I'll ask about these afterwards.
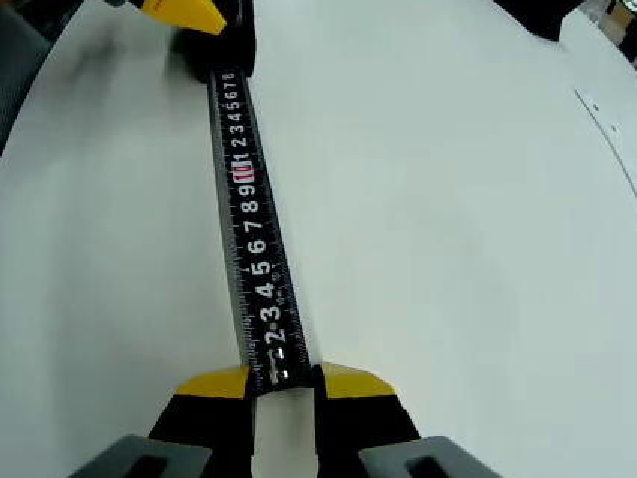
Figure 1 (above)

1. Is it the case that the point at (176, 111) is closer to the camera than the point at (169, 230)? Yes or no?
No.
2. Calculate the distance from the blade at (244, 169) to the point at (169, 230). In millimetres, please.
50 mm.
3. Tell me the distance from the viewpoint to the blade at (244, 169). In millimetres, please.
145 mm.
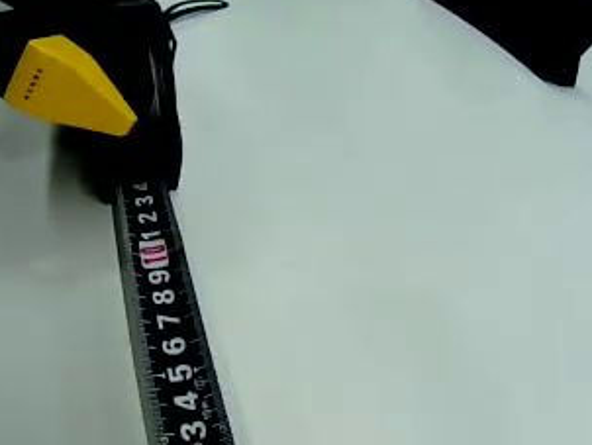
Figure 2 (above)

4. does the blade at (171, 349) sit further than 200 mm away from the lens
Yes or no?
No.
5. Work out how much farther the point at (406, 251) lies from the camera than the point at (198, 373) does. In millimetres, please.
68 mm.
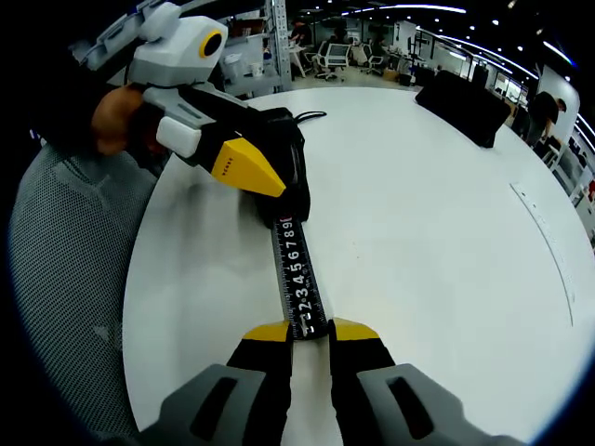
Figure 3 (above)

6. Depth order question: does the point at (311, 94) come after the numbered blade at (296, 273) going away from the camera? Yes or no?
Yes.
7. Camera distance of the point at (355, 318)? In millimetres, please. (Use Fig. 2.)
162 mm.
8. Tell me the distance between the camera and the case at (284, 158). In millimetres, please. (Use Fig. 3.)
135 mm.
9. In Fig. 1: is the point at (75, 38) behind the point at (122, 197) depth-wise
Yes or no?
Yes.
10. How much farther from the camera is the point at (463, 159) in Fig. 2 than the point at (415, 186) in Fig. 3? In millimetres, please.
49 mm.
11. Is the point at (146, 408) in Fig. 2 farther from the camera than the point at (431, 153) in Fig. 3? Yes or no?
No.
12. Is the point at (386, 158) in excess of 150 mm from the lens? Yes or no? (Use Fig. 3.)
Yes.
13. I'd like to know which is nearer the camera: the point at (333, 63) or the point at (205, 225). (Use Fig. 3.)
The point at (205, 225).
